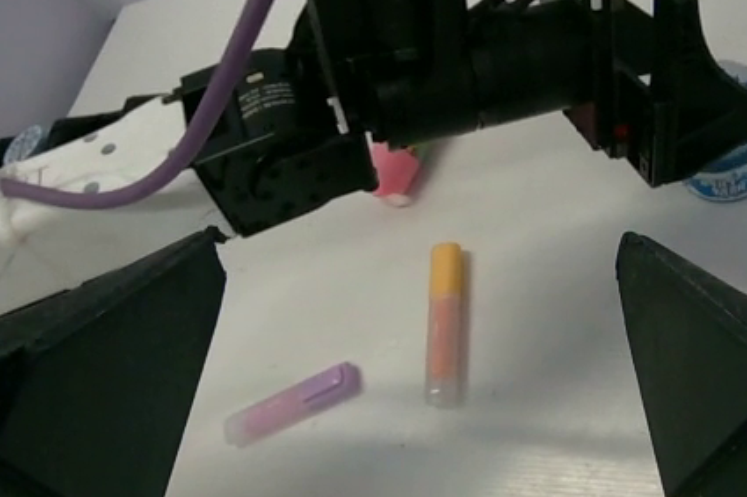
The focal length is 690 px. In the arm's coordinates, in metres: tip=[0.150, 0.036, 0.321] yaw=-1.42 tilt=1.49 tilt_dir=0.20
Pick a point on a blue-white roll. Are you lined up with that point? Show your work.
Blue-white roll: pixel (742, 174)
Where the gripper would land if lowered straight down: (707, 484)
Offset right in the image ≈ 0.060 m
Offset up in the image ≈ 0.165 m
Image right, in the arm's axes = (cos(yaw), sin(yaw)) = (cos(-1.42), sin(-1.42)) = (0.150, -0.989)
Image up, in the arm's axes = (-sin(yaw), cos(yaw)) = (0.989, 0.150)
Move = offset right × image right + offset up × image up = 0.060 × (0.150, -0.989) + 0.165 × (0.989, 0.150) = (0.172, -0.035) m
Goal = tip + move = (0.150, 0.036) + (0.172, -0.035) = (0.322, 0.001) m
Length of the move = √(0.172² + (-0.035)²) = 0.176 m
Lined up (within 0.02 m)? 0.176 ≥ 0.02, so no
